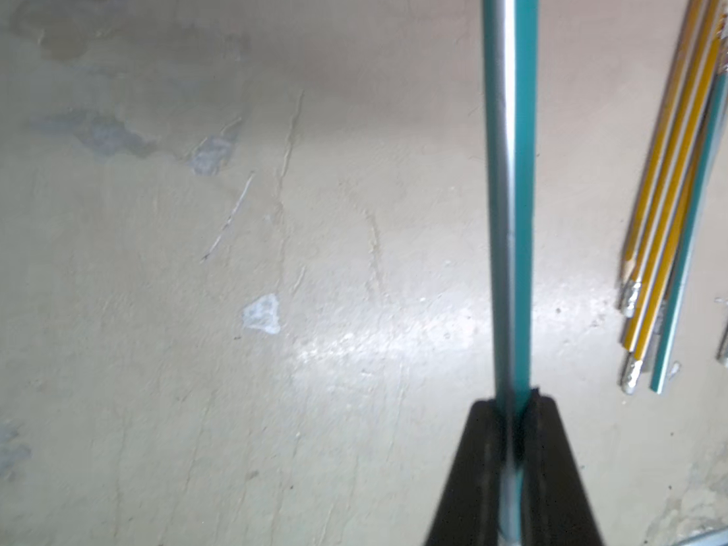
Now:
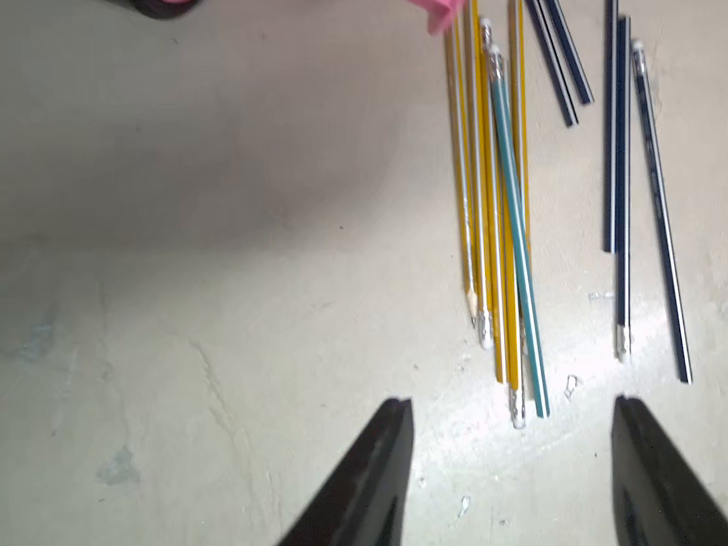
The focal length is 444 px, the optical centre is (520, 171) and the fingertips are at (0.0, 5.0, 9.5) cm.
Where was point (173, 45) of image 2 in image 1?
out of view
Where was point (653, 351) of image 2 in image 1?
out of view
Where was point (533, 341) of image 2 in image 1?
[670, 324]
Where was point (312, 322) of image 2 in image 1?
[484, 236]
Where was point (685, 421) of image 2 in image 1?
out of view
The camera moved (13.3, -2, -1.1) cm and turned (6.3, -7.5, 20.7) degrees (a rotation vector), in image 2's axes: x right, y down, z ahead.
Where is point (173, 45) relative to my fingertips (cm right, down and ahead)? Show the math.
In image 1: out of view, so can't triangulate
Depth by eye ≈ 22.7 cm
Right of the camera ≈ -17.7 cm
Down from the camera ≈ -6.0 cm
From the fingertips = (right, down, depth) - fingertips = (-17.7, -6.0, 22.7) - (0.0, 5.0, 9.5) = (-17.7, -11.0, 13.2) cm
Would closing now pinch that exact spot? no
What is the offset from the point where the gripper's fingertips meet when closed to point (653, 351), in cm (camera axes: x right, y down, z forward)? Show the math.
In image 1: out of view, so can't triangulate
Depth by eye ≈ 25.4 cm
Right of the camera ≈ 7.7 cm
Down from the camera ≈ 9.7 cm
From the fingertips = (right, down, depth) - fingertips = (7.7, 9.7, 25.4) - (0.0, 5.0, 9.5) = (7.7, 4.7, 15.9) cm
Would closing now pinch that exact spot? no
